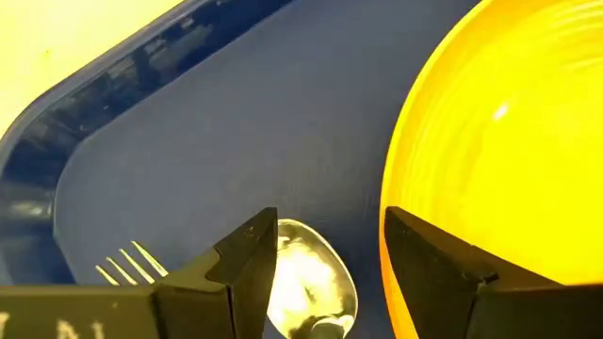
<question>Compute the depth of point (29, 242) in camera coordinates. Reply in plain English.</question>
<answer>Roughly 15.7 cm from the viewpoint.</answer>
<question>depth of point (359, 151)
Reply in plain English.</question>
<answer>15.5 cm or so.</answer>
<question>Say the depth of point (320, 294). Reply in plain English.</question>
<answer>About 13.0 cm.</answer>
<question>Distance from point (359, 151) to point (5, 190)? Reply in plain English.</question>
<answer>Straight line: 18.2 cm.</answer>
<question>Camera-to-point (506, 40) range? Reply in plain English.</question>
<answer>I'd say 13.1 cm.</answer>
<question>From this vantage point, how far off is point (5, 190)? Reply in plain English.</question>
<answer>Roughly 15.4 cm from the viewpoint.</answer>
